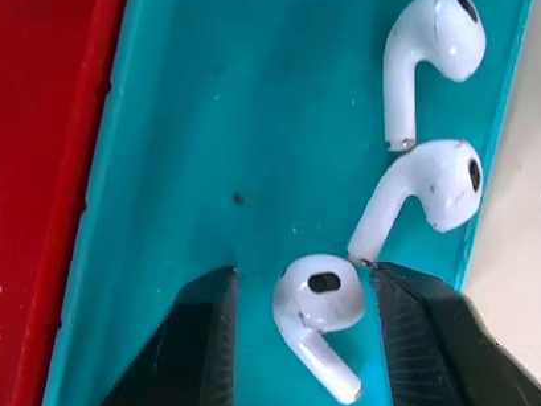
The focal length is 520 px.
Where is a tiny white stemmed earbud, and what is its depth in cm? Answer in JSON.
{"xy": [318, 299], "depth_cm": 10.5}
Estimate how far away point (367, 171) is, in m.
0.12
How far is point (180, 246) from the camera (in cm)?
11.3
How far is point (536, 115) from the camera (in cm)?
13.4
